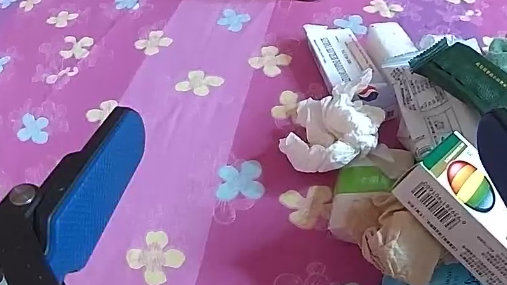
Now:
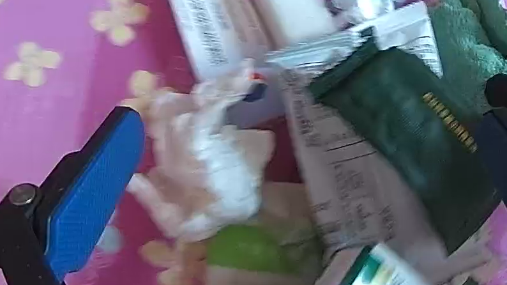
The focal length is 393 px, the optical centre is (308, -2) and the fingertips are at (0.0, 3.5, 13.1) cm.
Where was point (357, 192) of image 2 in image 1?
[441, 131]
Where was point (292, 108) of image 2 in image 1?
[398, 92]
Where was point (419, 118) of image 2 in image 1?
[474, 74]
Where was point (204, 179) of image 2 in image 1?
[344, 119]
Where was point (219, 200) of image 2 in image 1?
[354, 130]
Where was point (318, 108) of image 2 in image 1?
[415, 87]
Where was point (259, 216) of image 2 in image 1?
[374, 159]
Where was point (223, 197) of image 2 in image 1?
[356, 128]
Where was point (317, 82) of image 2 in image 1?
[415, 61]
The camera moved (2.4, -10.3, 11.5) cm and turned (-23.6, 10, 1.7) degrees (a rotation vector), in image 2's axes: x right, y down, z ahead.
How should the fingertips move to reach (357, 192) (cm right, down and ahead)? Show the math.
In image 1: (441, 131)
Lens distortion: large, but it mostly cancels out here
Corrected for the turn = (441, 131) rotated by (23.6, -10, -1.7) degrees = (364, -41)
Shift in y = -41 - 192 = -233 px
Pixels from centre = -41 - (-2) = -39 px
Depth = (focal length * move down - pixels from centre * move ahead) / shift = (393 * (-10.3) - (-39) * 11.5) / (-233) = (-4047.9 - (-448.5)) / (-233) = -3599.4 / (-233) = 15.4 cm
Right of the camera ~ 2.2 cm
Down from the camera ~ 8.3 cm
From the fingertips = (right, down, depth) - fingertips = (2.2, 8.3, 15.4) - (0.0, 3.5, 13.1) = (2.2, 4.8, 2.3) cm
If I closed now, would that point be between the fingertips? no
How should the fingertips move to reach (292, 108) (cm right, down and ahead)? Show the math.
In image 1: (398, 92)
Lens distortion: small
Corrected for the turn = (398, 92) rotated by (23.6, -10, -1.7) degrees = (327, -75)
Shift in y = -75 - 108 = -183 px
Pixels from centre = -75 - (-2) = -73 px
Depth = (focal length * move down - pixels from centre * move ahead) / shift = (393 * (-10.3) - (-73) * 11.5) / (-183) = (-4047.9 - (-839.5)) / (-183) = -3208.4 / (-183) = 17.5 cm
Right of the camera = (x - centre x) * depth / focal length = (292 - 308) * 17.5 / 393 = -0.7 cm
Down from the camera = (y - centre y) * depth / focal length = (108 - (-2)) * 17.5 / 393 = 4.9 cm
From the fingertips = (right, down, depth) - fingertips = (-0.7, 4.9, 17.5) - (0.0, 3.5, 13.1) = (-0.7, 1.4, 4.4) cm
If I closed now, would that point be between the fingertips? no
